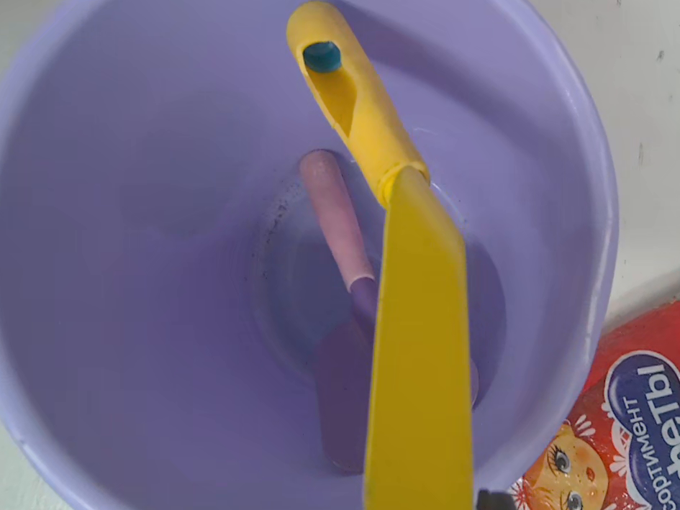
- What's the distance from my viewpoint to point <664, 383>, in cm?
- I'd say 26.2 centimetres.
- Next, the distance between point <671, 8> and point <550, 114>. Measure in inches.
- Around 10.8 inches, point to point.
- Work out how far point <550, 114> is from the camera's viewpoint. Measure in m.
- Approximately 0.173 metres.
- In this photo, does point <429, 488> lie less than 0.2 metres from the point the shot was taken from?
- yes
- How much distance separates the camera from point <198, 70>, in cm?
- 22.1 centimetres.
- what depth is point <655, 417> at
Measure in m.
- It's 0.257 metres away.
